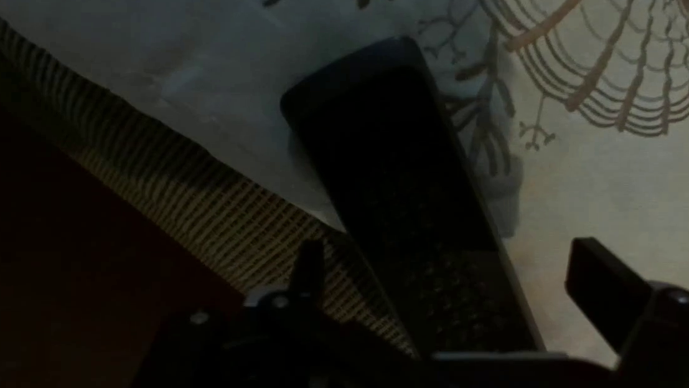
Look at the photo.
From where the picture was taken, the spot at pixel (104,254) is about 52.6 cm away.
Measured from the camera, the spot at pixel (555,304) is 19.5 cm away.
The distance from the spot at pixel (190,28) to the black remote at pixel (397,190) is 9.1 cm.
